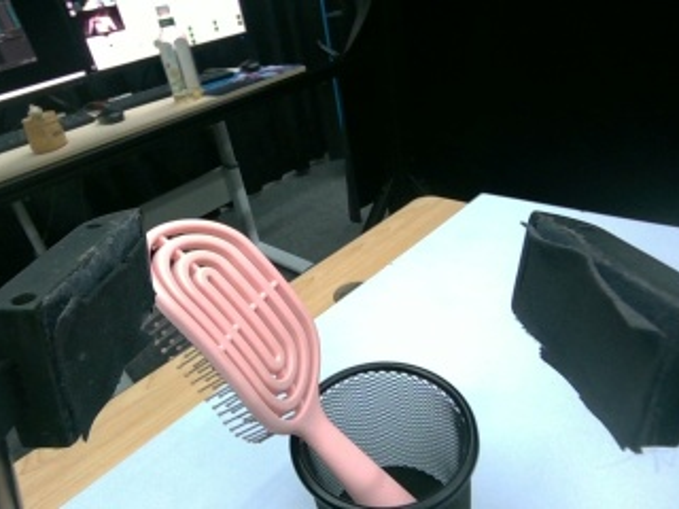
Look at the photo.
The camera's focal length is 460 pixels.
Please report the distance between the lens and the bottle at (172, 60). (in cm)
119.6 centimetres.

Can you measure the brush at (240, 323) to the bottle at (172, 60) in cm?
119.9 centimetres.

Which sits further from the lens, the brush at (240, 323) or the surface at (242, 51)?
The surface at (242, 51).

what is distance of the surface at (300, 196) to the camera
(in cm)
235.5 centimetres.

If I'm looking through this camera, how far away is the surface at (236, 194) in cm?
178.5 centimetres.

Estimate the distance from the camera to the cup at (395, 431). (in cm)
28.8 centimetres.

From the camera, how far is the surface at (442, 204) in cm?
67.4 centimetres.

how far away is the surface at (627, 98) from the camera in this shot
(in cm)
97.3 centimetres.

